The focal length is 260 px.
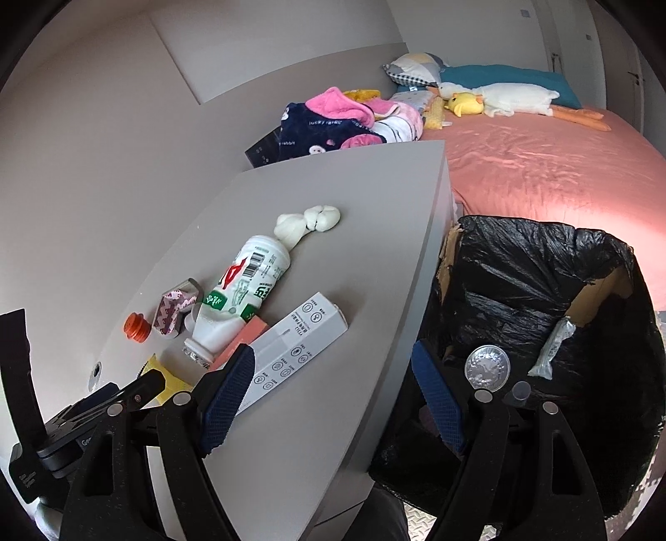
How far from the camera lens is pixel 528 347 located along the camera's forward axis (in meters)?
0.35

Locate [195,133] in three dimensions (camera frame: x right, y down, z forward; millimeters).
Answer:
(-318, -338, 453)

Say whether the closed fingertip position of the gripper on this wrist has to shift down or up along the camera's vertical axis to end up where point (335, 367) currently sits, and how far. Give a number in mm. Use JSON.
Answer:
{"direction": "down", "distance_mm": 26}

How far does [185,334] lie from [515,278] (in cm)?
49.1

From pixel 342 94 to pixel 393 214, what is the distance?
1.473 ft

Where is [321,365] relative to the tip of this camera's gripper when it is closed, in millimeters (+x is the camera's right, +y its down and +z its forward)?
(-10, 26, 52)

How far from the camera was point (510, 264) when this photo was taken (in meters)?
0.34

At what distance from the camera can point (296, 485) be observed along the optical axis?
0.417 feet

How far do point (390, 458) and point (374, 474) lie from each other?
0.02 metres

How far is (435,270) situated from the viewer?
0.30 meters

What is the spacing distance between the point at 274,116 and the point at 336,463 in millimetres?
813

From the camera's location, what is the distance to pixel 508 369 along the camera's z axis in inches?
12.86

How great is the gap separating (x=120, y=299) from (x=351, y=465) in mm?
499

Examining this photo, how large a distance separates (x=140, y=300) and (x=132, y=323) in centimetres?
12.9

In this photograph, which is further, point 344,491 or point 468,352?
point 468,352

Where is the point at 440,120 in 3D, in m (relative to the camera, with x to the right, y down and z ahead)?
(0.530, -0.791, 1.005)

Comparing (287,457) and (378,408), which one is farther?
(378,408)

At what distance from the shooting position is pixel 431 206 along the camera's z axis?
247 mm

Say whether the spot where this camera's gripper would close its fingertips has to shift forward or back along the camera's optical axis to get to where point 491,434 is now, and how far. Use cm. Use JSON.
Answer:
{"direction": "back", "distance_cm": 7.6}

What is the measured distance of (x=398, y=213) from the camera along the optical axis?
256 mm

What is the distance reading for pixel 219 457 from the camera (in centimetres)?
15.4

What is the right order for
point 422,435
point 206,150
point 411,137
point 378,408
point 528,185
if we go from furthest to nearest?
point 411,137 > point 528,185 > point 206,150 > point 422,435 > point 378,408

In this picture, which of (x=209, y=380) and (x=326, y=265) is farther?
(x=326, y=265)

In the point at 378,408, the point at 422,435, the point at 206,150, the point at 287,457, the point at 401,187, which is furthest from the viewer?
the point at 206,150

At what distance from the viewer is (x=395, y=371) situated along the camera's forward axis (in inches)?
7.45

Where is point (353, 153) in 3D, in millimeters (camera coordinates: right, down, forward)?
(34, -216, 397)

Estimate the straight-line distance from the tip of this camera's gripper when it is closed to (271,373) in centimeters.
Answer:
6.5
